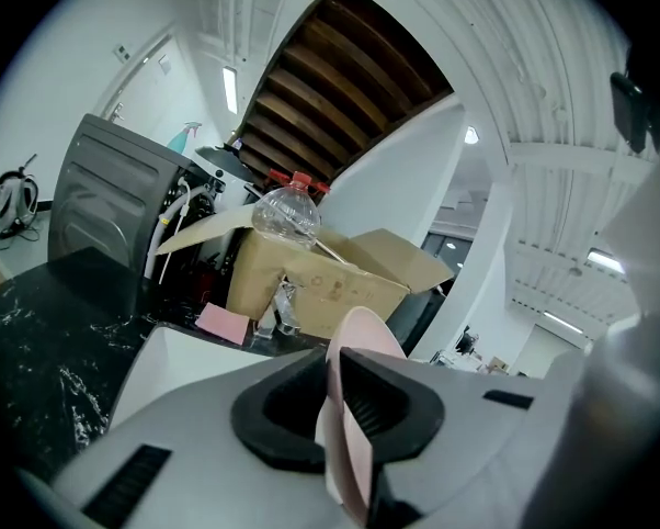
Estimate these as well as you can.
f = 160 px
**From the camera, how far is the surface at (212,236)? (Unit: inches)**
Approximately 12.2 inches

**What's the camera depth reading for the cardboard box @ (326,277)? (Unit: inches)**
Approximately 17.1 inches

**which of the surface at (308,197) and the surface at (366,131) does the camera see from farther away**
The surface at (366,131)

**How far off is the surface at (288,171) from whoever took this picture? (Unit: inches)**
Approximately 77.0 inches

